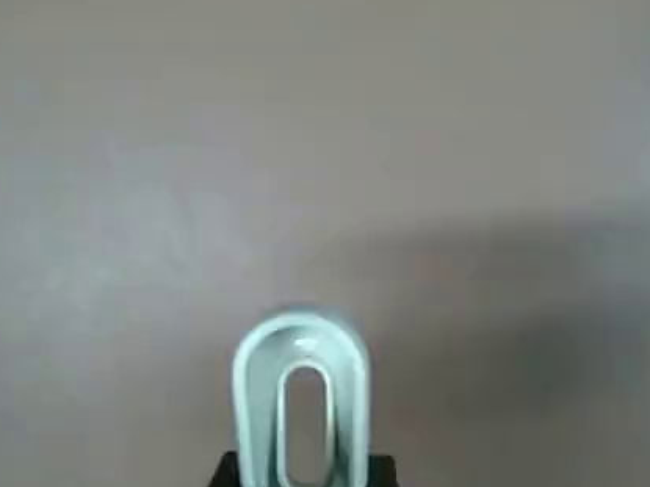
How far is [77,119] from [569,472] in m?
0.352

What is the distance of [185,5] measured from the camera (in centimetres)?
35.6

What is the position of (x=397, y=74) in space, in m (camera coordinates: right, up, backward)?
(0.041, 0.096, -0.354)

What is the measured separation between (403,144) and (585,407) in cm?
18.8

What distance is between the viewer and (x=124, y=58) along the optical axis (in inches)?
13.95

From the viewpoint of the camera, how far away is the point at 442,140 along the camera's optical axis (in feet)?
1.159

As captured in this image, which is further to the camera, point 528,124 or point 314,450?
point 528,124

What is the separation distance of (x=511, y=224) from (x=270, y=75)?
163mm

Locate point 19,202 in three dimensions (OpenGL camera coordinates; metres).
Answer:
(-0.173, 0.023, -0.351)

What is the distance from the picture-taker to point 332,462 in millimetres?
137

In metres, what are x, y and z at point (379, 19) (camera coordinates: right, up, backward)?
(0.032, 0.127, -0.355)

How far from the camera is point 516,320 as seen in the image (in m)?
0.350

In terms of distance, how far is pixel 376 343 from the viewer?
35.0 centimetres

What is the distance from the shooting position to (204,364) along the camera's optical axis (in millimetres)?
349

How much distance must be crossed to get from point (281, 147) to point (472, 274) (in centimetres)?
13.2

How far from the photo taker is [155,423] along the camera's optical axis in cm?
34.8

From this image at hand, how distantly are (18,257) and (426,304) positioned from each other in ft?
0.773

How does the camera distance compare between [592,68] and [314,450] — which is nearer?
[314,450]

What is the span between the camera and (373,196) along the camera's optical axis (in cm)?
35.2

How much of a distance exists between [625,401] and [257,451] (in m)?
0.292

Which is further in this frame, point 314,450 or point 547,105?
point 547,105
